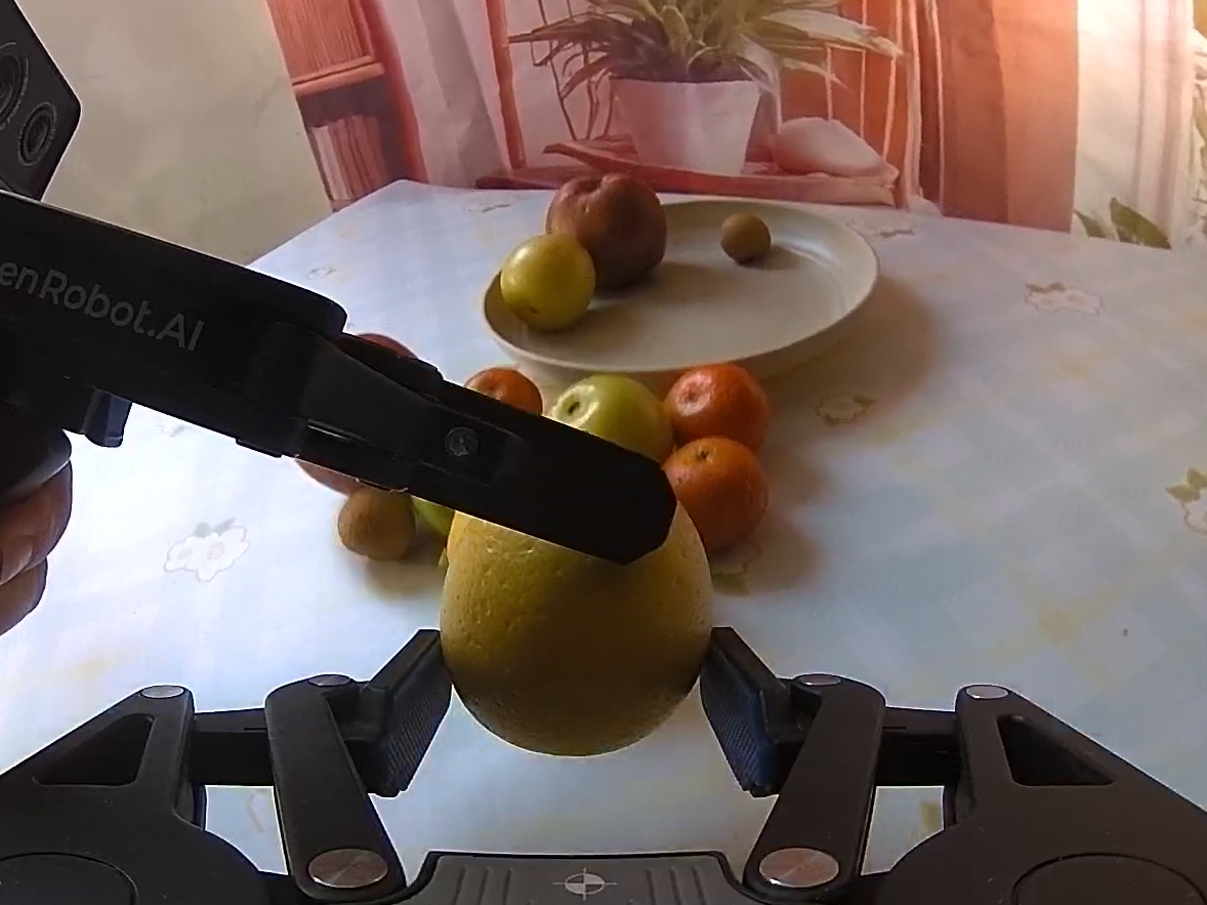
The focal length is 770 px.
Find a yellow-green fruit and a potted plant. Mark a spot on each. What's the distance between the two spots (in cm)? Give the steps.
Yellow-green fruit: pixel (568, 652), depth ≈ 11.5 cm
Potted plant: pixel (688, 28), depth ≈ 54.8 cm
Difference in the image plane ≈ 39.5 cm
Depth difference = 54.8 - 11.5 = 43.3 cm
Distance = sqrt(difference in the image plane^2 + depth difference^2) = sqrt(39.5^2 + 43.3^2) = 58.6 cm
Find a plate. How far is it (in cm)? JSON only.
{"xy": [773, 314], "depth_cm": 35.5}
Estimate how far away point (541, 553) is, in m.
0.12
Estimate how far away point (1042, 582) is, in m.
0.21
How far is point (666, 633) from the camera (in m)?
0.12
